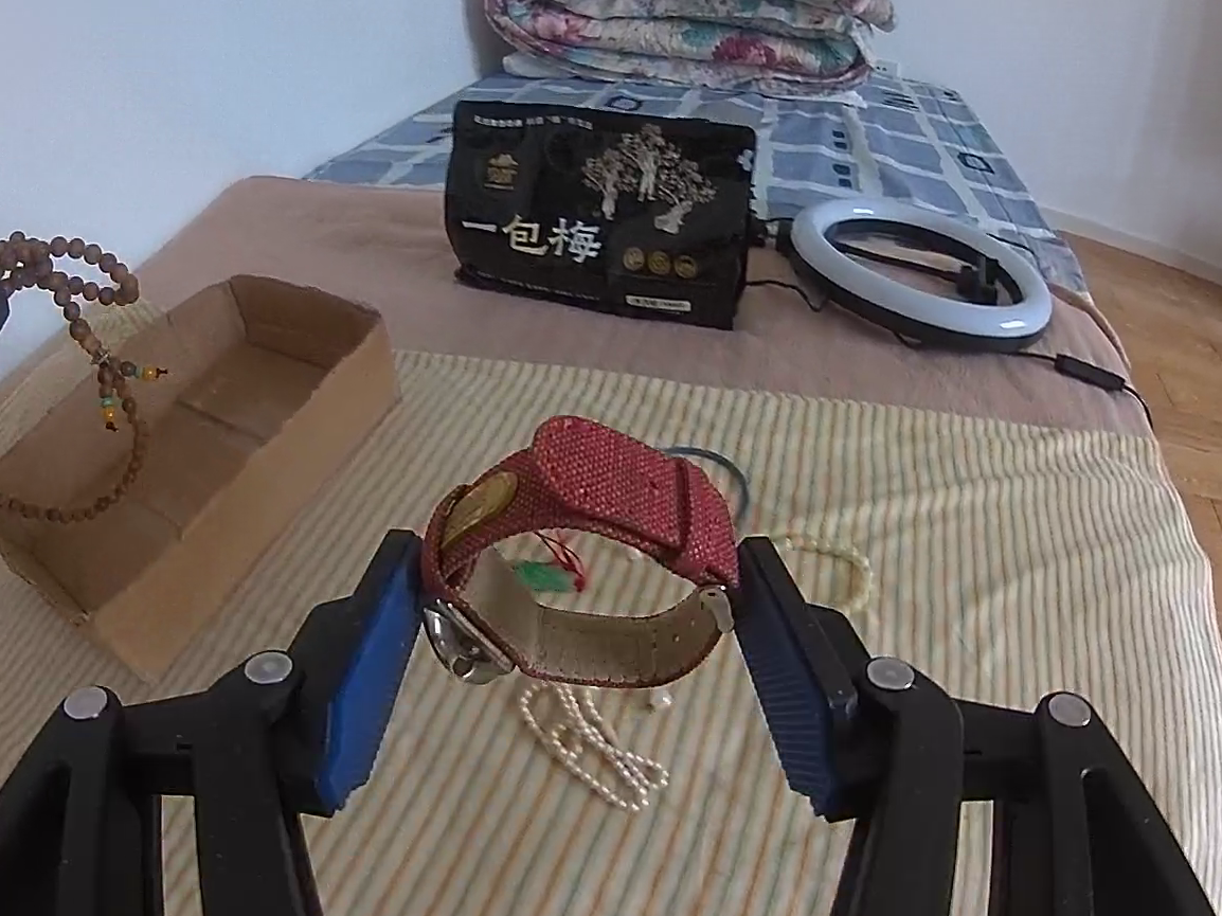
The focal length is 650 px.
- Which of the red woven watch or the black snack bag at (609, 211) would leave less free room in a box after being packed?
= the black snack bag
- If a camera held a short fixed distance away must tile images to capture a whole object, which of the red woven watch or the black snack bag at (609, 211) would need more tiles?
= the black snack bag
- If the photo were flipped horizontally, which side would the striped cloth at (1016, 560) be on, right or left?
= left
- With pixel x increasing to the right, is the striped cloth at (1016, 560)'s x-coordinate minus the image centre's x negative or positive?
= positive
